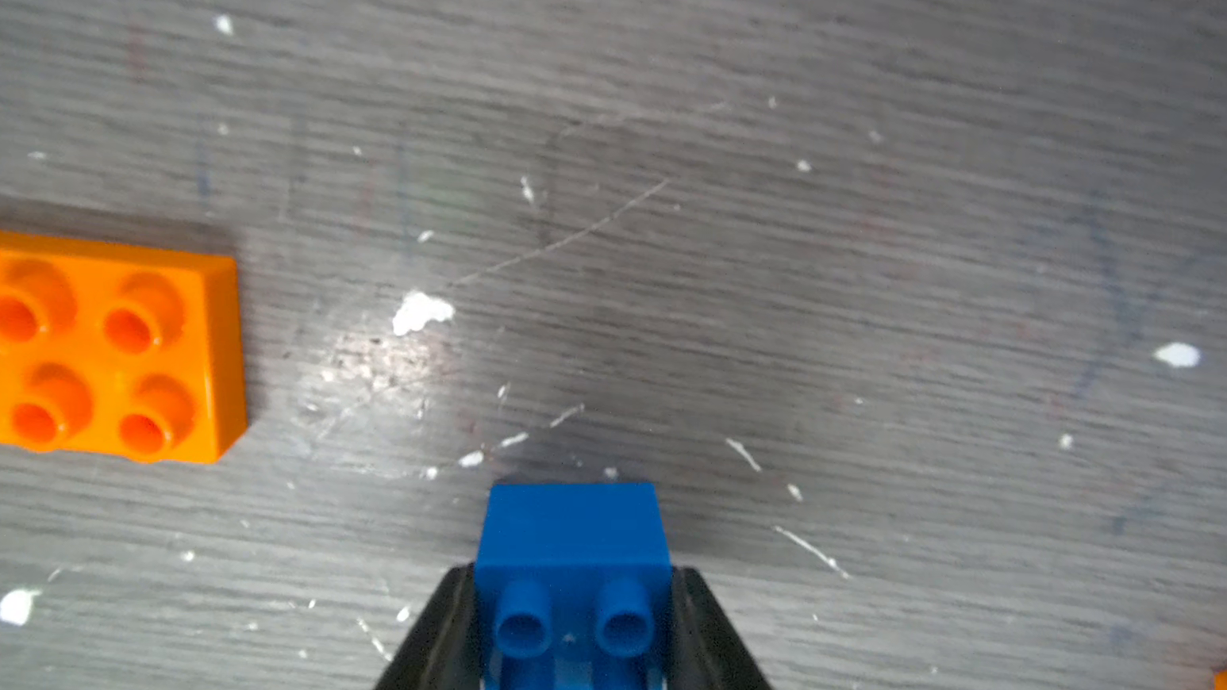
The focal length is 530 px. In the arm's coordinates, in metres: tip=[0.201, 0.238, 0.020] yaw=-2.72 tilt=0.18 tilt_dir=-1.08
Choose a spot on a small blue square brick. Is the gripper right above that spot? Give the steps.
Small blue square brick: pixel (571, 570)
Where the gripper would land: (594, 591)
Error right in the image ≈ -0.003 m
Error up in the image ≈ 0.011 m
Image right, in the arm's axes = (cos(yaw), sin(yaw)) = (cos(-2.72), sin(-2.72)) = (-0.912, -0.409)
Image up, in the arm's axes = (-sin(yaw), cos(yaw)) = (0.409, -0.912)
Move = error right × image right + error up × image up = -0.003 × (-0.912, -0.409) + 0.011 × (0.409, -0.912) = (0.007, -0.009) m
Goal = tip + move = (0.201, 0.238) + (0.007, -0.009) = (0.208, 0.229) m
Distance to move = √(0.007² + (-0.009)²) = 0.011 m
Lined up (within 0.02 m)? 0.011 < 0.02, so yes
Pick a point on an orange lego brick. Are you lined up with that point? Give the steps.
Orange lego brick: pixel (36, 342)
Where the gripper would land: (594, 591)
Error right in the image ≈ -0.083 m
Error up in the image ≈ 0.045 m
Image right, in the arm's axes = (cos(yaw), sin(yaw)) = (cos(-2.72), sin(-2.72)) = (-0.912, -0.409)
Image up, in the arm's axes = (-sin(yaw), cos(yaw)) = (0.409, -0.912)
Move = error right × image right + error up × image up = -0.083 × (-0.912, -0.409) + 0.045 × (0.409, -0.912) = (0.094, -0.007) m
Goal = tip + move = (0.201, 0.238) + (0.094, -0.007) = (0.295, 0.231) m
Distance to move = √(0.094² + (-0.007)²) = 0.094 m
Lined up (within 0.02 m)? 0.094 ≥ 0.02, so no
